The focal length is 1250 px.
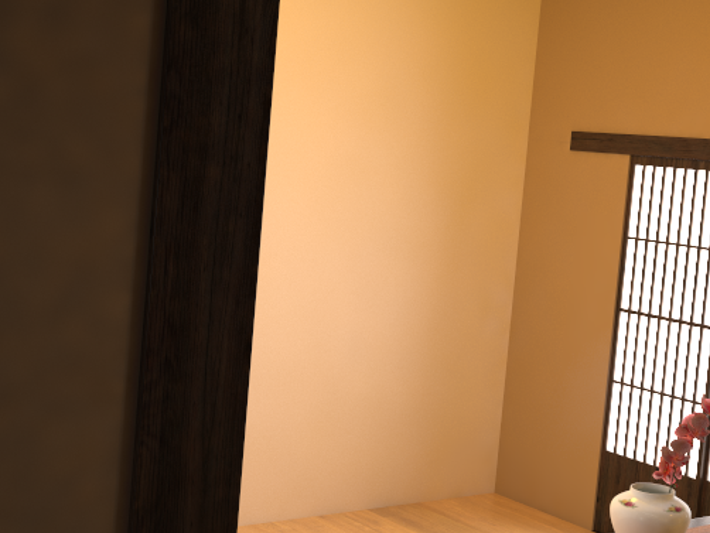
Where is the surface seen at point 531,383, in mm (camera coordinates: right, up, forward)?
(989, -661, 6990)

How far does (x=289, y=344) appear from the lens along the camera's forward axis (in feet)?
20.7

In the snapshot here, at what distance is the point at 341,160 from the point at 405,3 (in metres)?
0.89

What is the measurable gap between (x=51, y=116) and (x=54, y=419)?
0.44 metres

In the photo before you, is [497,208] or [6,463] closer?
[6,463]

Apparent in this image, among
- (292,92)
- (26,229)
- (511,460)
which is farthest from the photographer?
(511,460)

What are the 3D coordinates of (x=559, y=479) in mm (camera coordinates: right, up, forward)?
(1116, -1169, 6787)

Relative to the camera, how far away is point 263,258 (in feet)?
20.2

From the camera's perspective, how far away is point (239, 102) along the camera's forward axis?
1966 mm

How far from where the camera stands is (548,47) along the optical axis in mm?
6924

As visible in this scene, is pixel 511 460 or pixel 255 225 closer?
pixel 255 225

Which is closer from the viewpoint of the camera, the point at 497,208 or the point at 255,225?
the point at 255,225

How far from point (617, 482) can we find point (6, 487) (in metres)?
5.03

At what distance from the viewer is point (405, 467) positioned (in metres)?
6.83

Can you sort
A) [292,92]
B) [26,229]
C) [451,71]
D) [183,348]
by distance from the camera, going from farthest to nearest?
[451,71] → [292,92] → [183,348] → [26,229]

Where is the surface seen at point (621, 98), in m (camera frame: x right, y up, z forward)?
(1.39, 0.88, 6.46)

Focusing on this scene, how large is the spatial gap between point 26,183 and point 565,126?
17.3 ft

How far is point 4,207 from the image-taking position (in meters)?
1.80

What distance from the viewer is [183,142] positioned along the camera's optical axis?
6.30 ft

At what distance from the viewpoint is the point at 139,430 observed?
6.36ft

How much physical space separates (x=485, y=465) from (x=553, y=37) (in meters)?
2.46

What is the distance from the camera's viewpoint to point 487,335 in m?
7.05

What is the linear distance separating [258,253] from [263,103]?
9.3 inches
